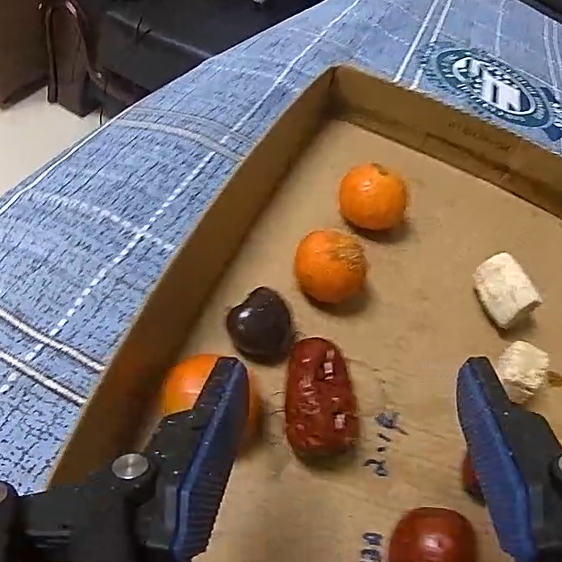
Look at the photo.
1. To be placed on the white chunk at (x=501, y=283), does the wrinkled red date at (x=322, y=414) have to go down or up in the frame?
Up.
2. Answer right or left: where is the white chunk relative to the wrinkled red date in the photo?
Right.
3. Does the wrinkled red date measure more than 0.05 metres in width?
No.
